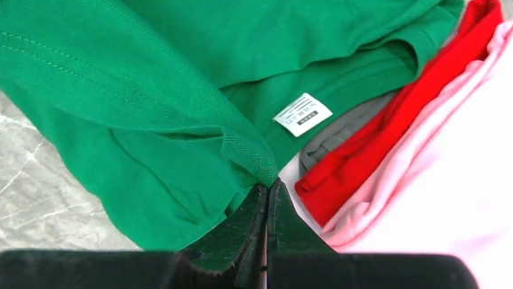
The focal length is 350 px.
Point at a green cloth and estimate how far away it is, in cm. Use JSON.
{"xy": [152, 50], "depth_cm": 15.4}
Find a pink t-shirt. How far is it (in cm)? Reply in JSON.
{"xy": [461, 189], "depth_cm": 24.0}
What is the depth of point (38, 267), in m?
0.033
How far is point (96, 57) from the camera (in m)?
0.154
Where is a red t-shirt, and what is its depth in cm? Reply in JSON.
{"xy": [324, 189], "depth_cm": 21.8}
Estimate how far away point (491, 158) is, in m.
0.258
